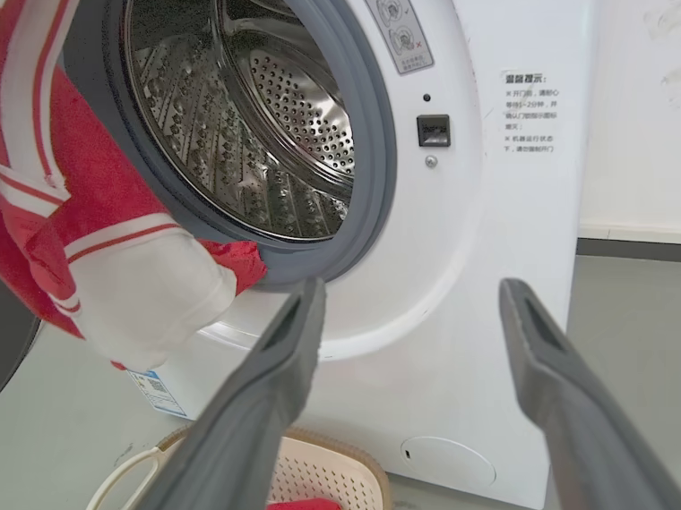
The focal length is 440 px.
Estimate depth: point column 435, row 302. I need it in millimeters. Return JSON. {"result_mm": 361}
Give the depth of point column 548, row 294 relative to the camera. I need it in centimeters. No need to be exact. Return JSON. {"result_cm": 31}
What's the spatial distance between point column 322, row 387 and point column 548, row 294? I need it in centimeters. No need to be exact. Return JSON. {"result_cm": 29}
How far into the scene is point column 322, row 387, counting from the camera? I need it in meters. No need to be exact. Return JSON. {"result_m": 0.50}
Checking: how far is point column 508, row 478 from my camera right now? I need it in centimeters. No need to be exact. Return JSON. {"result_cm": 47}
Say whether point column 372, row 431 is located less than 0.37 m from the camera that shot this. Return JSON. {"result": false}
